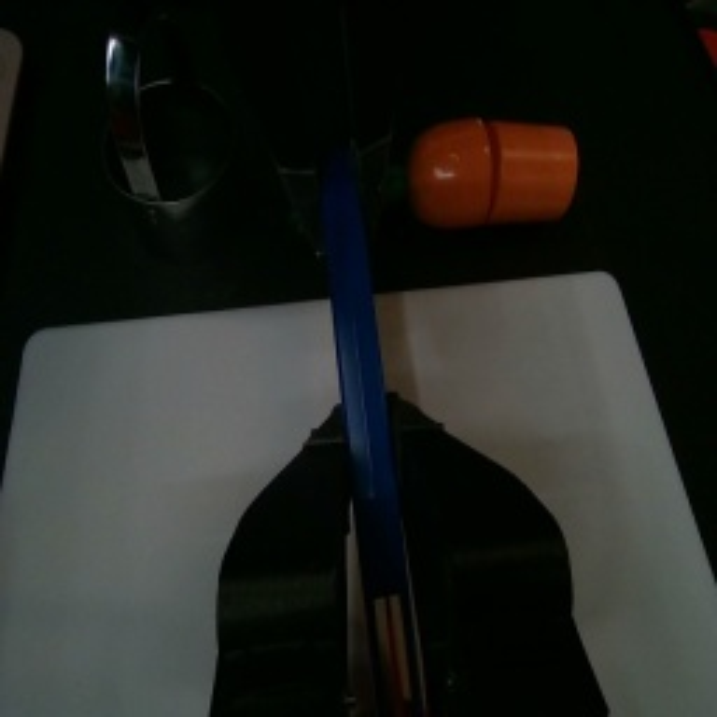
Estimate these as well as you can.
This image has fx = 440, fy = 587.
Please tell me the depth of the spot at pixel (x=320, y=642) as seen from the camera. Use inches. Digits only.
2.8
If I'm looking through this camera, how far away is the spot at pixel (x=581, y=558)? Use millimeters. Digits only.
148
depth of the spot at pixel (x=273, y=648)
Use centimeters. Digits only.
7.0
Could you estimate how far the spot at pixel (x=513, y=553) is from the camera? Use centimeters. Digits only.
7.2
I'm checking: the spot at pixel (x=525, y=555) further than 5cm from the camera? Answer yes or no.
Yes
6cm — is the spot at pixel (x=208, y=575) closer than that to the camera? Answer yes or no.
No
